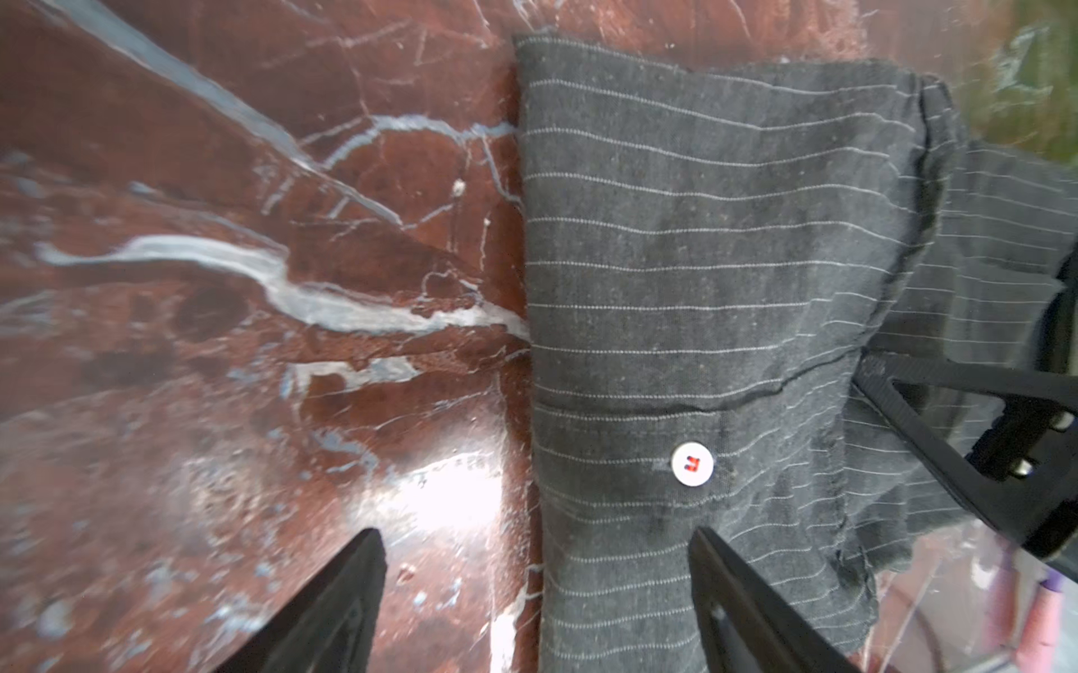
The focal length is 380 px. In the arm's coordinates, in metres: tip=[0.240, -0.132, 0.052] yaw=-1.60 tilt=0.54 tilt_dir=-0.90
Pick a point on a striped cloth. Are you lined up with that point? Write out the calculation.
Striped cloth: at (772, 218)
Going straight down, the gripper lands at: (479, 472)
Offset right in the picture ≈ 0.090 m
Offset up in the picture ≈ 0.082 m
Picture right, in the arm's axes = (cos(yaw), sin(yaw)) = (cos(-1.60), sin(-1.60)) = (-0.029, -1.000)
Picture up, in the arm's axes = (-sin(yaw), cos(yaw)) = (1.000, -0.029)
Move = offset right · picture right + offset up · picture up = 0.090 · (-0.029, -1.000) + 0.082 · (1.000, -0.029) = (0.079, -0.092) m
New position = tip + move = (0.240, -0.132) + (0.079, -0.092) = (0.319, -0.224) m
Length of the move = √(0.079² + (-0.092)²) = 0.121 m
Lined up (within 0.02 m)? 0.121 ≥ 0.02, so no
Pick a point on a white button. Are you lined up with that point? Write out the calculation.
White button: at (694, 464)
Going straight down, the gripper lands at: (479, 472)
Offset right in the picture ≈ 0.059 m
Offset up in the picture ≈ 0.009 m
Picture right, in the arm's axes = (cos(yaw), sin(yaw)) = (cos(-1.60), sin(-1.60)) = (-0.029, -1.000)
Picture up, in the arm's axes = (-sin(yaw), cos(yaw)) = (1.000, -0.029)
Move = offset right · picture right + offset up · picture up = 0.059 · (-0.029, -1.000) + 0.009 · (1.000, -0.029) = (0.007, -0.059) m
New position = tip + move = (0.240, -0.132) + (0.007, -0.059) = (0.247, -0.191) m
Length of the move = √(0.007² + (-0.059)²) = 0.059 m
Lined up (within 0.02 m)? 0.059 ≥ 0.02, so no
